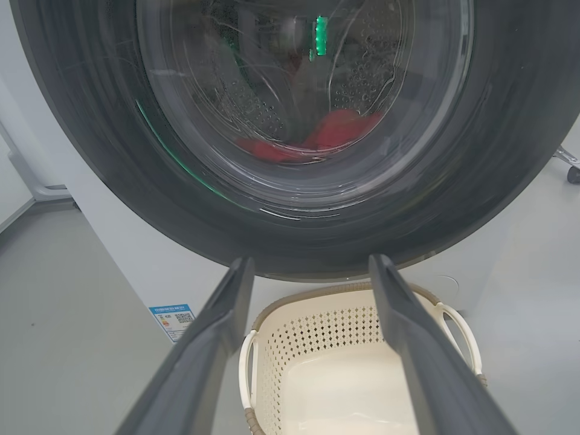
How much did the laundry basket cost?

I can't tell the basket's price from the photo.

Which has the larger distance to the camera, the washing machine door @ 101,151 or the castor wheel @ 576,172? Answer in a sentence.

The castor wheel is farther.

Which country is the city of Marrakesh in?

Marrakesh is in Morocco.

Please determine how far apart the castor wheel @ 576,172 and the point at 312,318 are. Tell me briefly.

roughly 0.936 meters

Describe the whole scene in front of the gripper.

A white front-loading washing machine with a large dark round door fills the upper part of the view, and something red can be seen through its glass. Below it, a cream-colored basket with small holes and handles sits between the two gripper fingers. The floor around the machine is a plain pale grey.

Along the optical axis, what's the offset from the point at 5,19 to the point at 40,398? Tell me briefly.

0.253 meters farther.

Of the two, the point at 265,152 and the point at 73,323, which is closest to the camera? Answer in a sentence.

The nearer one is the point at 265,152.

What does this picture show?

It shows a robot gripper reaching toward an empty-looking cream basket in front of a washing machine with a round glass door.

